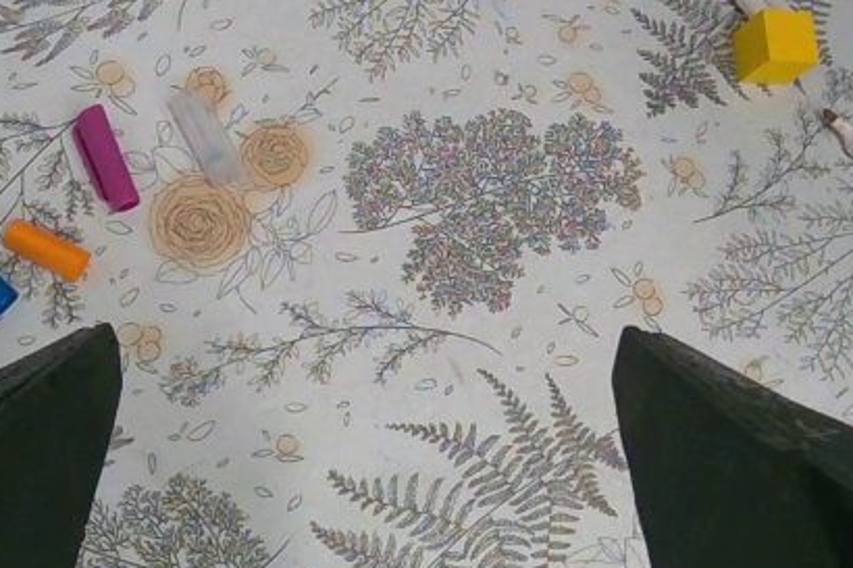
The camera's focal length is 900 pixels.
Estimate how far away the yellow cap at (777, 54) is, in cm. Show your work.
Actual size ≈ 3.3 cm
Edge pixels: (777, 9), (777, 84)
Size in the image = 84 − 9 = 75 px
Distance from the camera = focal length × actual size / size in the image = 900 × 3.3 / 75 = 39.6 cm
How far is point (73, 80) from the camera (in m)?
0.359
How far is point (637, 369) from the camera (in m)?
0.138
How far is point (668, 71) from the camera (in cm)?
41.1
